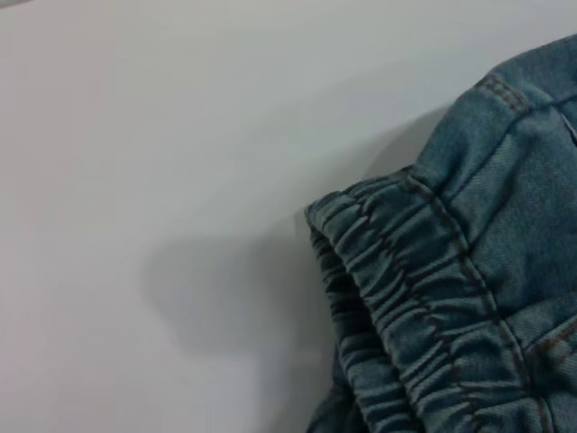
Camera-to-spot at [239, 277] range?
25.4cm.
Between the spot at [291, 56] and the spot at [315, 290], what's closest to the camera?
The spot at [315, 290].
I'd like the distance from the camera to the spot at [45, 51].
31.5cm.
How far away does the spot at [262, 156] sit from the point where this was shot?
28.6cm.
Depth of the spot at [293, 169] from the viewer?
28.2cm.
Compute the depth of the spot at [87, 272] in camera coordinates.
25.4cm.
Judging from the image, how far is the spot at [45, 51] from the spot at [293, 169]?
16.0cm.
